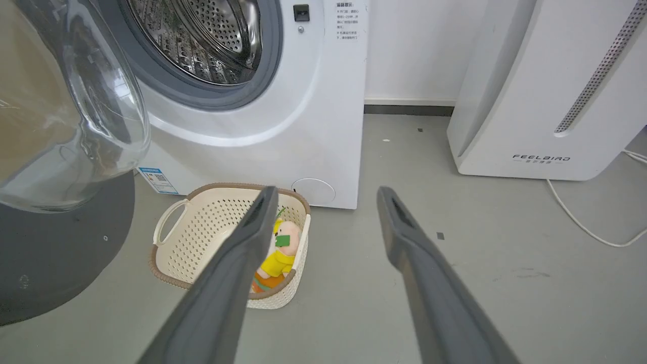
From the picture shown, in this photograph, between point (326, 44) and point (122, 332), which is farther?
point (122, 332)

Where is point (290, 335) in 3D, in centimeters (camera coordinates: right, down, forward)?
(-6.3, 31.4, 49.2)

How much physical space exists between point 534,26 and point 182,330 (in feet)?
2.069

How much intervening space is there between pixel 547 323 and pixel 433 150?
1.758 feet

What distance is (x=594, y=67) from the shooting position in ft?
1.474

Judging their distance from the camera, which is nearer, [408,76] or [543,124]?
[543,124]

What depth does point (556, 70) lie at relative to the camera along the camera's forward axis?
18.39 inches

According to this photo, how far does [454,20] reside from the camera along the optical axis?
2.399 feet

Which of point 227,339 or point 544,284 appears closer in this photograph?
point 227,339

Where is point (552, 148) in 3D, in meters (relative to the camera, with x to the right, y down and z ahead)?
(0.577, -0.076, 0.605)

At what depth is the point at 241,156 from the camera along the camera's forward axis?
0.568m

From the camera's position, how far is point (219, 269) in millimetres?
71

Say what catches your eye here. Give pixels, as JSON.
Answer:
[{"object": "door", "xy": [50, 243]}]

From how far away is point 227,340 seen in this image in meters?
0.062

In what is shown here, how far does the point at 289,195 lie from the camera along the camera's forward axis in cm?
55.0

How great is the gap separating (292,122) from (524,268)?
1.981 feet

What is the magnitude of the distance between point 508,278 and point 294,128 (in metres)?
0.565

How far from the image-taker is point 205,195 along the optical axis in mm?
585
